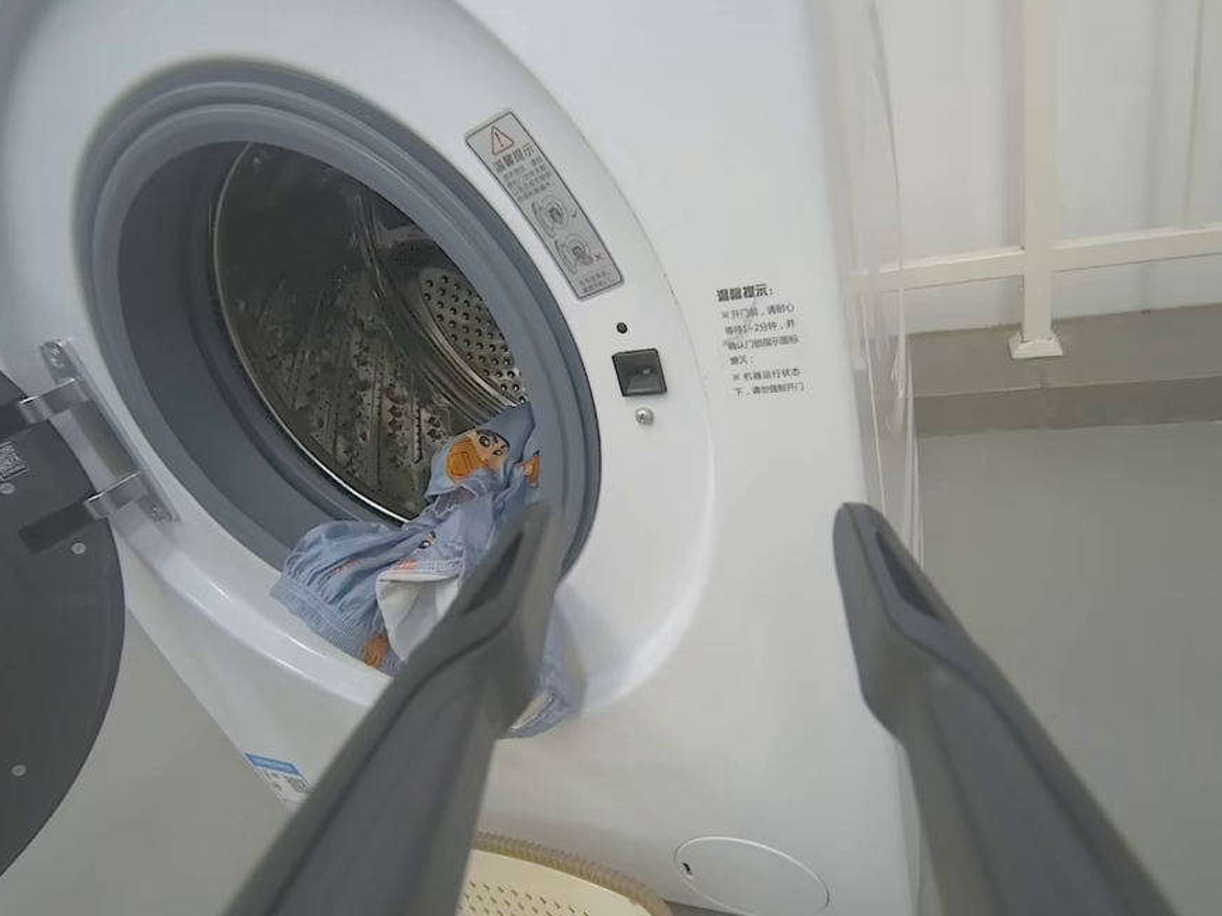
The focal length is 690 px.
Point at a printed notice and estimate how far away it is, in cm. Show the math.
Position in the image: (501, 142)
Edges: (487, 122), (607, 288)
Apparent span = sqrt((607 - 487)**2 + (288 - 122)**2) = 205 px
Physical span ~ 8.1 cm
Distance from the camera = focal length * physical span / apparent span = 690 * 8.1 / 205 = 27.3 cm
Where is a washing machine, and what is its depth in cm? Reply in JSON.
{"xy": [239, 90], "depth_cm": 30.0}
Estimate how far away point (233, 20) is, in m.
0.285
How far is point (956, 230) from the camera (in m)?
1.066
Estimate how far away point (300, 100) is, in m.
0.295
